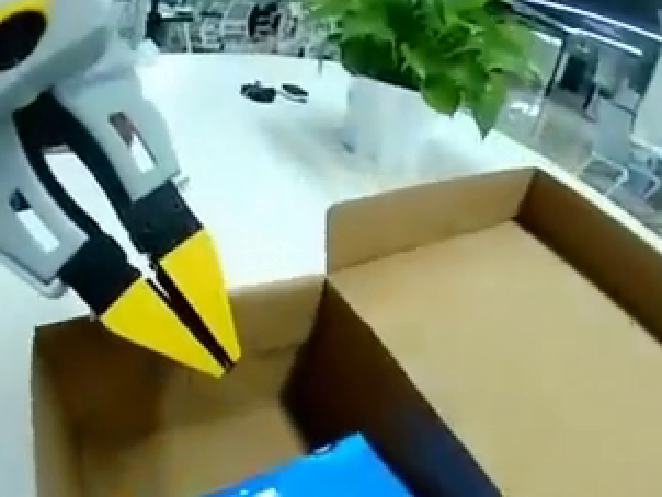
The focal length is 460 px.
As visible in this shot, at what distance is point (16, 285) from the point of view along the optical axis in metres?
0.32

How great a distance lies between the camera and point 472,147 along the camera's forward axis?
0.92 m

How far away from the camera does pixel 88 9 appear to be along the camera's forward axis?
0.12 meters

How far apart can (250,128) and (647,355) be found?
69.6 centimetres

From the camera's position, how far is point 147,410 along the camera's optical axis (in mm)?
226

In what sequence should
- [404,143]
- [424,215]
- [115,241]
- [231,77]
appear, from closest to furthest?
[115,241]
[424,215]
[404,143]
[231,77]

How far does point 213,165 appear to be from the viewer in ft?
1.96

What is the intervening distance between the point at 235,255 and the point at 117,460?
0.23 m

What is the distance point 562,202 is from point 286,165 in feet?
1.41

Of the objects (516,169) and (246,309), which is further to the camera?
(516,169)

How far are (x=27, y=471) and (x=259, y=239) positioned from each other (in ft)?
0.99

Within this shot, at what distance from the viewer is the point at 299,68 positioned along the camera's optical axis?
1382 millimetres

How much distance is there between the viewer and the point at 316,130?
0.80 metres

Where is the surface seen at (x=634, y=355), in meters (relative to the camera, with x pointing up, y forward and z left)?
(-0.050, 0.197, -0.158)

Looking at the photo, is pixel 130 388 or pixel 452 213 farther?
pixel 452 213

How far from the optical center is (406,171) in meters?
0.69

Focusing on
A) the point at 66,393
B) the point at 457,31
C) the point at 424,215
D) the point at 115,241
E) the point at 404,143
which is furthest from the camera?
the point at 404,143

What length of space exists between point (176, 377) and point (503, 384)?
0.530ft

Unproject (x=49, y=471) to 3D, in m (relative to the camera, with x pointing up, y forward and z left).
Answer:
(-0.080, 0.138, 0.112)

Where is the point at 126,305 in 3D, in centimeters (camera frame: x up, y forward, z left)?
(-1.7, 14.3, 6.9)

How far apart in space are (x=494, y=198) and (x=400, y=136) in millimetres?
424

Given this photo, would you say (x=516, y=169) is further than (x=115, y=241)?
Yes

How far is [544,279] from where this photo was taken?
247 millimetres
